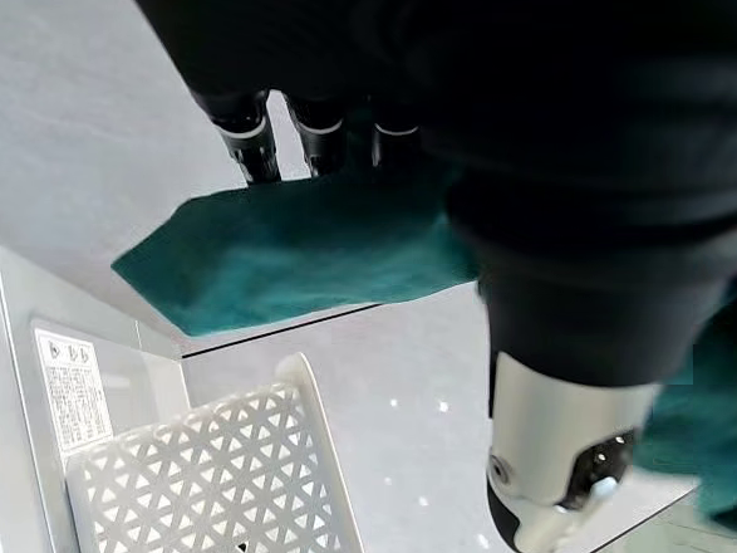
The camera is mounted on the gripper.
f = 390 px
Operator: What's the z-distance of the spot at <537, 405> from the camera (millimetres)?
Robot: I'd estimate 75 mm.
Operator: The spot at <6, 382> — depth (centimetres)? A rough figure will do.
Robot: Estimated at 21 cm.
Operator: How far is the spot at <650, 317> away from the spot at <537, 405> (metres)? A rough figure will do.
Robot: approx 0.03 m
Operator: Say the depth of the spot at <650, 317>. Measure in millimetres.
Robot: It's roughly 59 mm from the lens.
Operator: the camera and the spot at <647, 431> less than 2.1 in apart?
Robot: No
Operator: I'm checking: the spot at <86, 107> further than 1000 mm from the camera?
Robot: No
